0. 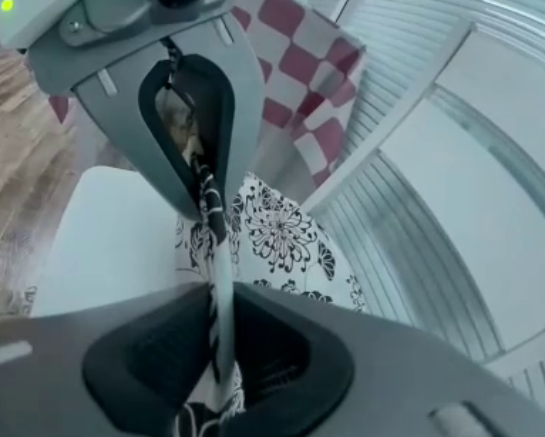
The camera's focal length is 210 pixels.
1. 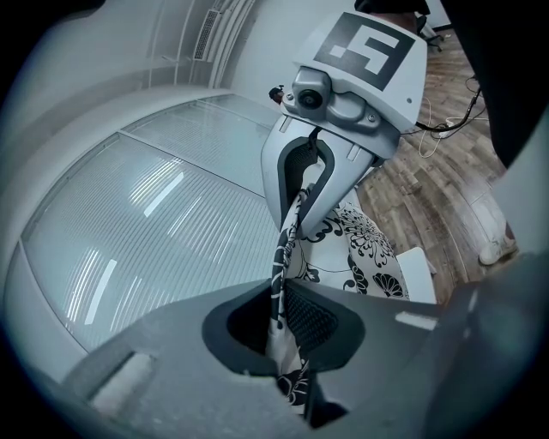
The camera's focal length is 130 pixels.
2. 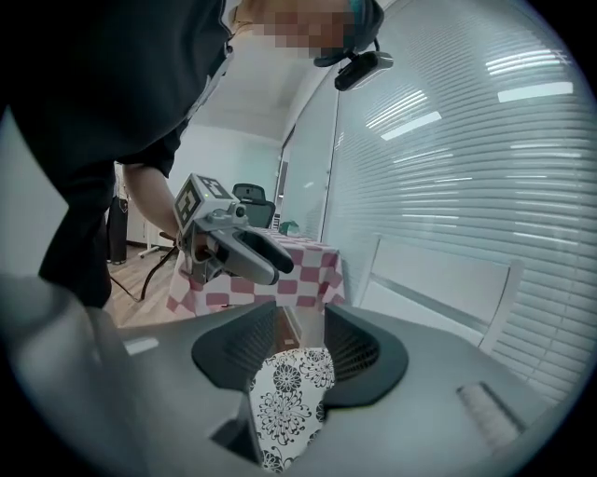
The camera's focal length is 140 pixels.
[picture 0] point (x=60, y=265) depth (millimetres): 161
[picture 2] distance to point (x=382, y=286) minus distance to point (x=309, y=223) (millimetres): -654
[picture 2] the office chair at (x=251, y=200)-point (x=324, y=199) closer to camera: point (x=324, y=199)
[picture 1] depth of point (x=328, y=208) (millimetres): 109
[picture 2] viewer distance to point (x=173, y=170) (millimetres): 2094
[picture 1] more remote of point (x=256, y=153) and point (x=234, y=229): point (x=256, y=153)
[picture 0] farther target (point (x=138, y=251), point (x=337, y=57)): point (x=337, y=57)
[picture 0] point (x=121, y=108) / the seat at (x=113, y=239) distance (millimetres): 191
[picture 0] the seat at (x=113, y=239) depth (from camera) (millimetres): 209
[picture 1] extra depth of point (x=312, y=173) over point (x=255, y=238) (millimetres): 571
